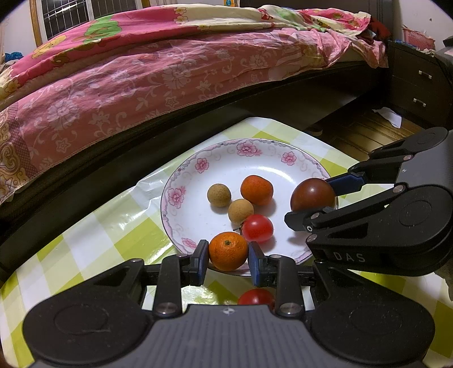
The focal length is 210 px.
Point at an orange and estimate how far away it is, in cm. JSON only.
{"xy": [228, 248], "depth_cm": 13.7}
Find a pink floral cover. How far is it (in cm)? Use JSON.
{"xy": [147, 81], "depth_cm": 22.9}
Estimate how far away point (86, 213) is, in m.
0.24
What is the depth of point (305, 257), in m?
0.15
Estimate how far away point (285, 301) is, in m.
0.07
